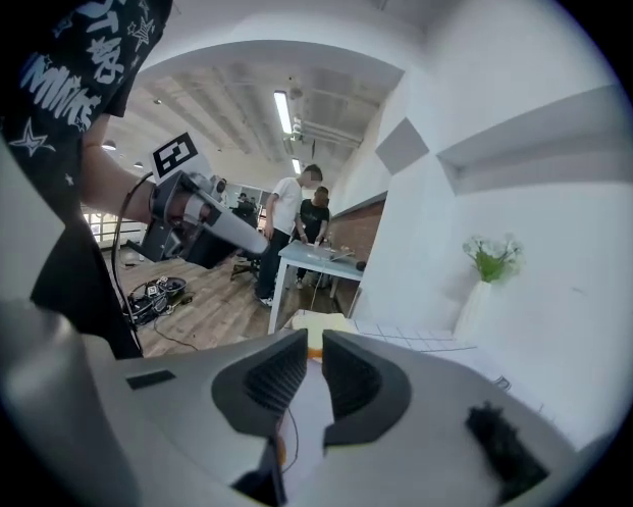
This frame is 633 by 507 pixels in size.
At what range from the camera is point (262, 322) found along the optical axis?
4.495 feet

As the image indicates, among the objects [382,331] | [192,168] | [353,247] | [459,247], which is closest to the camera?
[192,168]

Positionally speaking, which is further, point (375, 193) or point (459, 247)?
point (375, 193)

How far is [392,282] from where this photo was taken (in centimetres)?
68.0

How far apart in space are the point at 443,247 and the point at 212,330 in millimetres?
1661

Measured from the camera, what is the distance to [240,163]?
17.007 feet

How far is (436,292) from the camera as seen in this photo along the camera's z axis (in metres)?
0.586

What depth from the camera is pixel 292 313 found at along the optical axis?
1.677m

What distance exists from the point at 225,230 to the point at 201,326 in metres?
1.380

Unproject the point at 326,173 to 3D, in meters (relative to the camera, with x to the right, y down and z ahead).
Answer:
(0.358, -2.789, 5.024)

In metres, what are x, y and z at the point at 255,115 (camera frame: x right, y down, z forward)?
(-1.596, -3.590, 3.047)

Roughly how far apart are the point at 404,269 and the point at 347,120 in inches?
125.26

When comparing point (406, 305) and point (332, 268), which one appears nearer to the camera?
point (406, 305)

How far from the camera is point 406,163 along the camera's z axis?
74.7cm

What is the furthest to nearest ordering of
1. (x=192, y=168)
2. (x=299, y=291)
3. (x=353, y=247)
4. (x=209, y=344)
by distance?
(x=299, y=291) > (x=353, y=247) > (x=209, y=344) > (x=192, y=168)

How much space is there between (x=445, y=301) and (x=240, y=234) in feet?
2.496

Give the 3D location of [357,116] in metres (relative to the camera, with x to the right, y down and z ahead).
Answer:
(0.741, -2.478, 2.192)

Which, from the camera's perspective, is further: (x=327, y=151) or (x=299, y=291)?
(x=327, y=151)

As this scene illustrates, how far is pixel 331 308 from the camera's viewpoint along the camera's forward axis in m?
2.019

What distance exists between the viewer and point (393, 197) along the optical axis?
33.94 inches

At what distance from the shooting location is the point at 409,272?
63.1cm

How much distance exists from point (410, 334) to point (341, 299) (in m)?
1.634

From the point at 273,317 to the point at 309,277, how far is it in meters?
1.808
